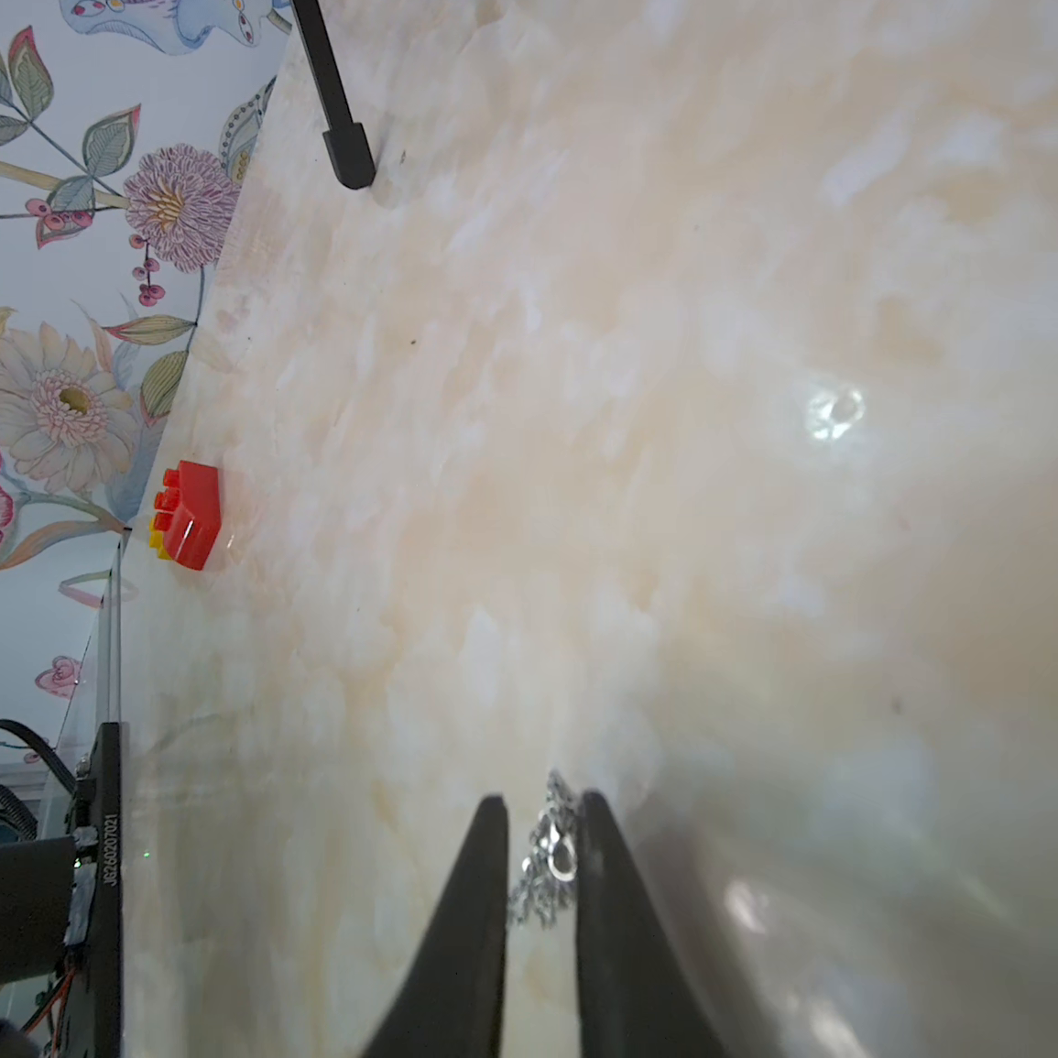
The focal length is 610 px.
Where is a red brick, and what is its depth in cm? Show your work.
Pixel: (186, 516)
Edge pixels: (177, 562), (199, 464)
Size in the image = √((199 − 177)² + (562 − 464)²) = 100 px
True size ≈ 5.1 cm
Depth = focal length × true size / size in the image = 610 × 5.1 / 100 = 31.1 cm
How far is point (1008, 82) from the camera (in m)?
0.077
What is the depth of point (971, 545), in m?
0.071
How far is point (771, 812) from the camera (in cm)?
8.1
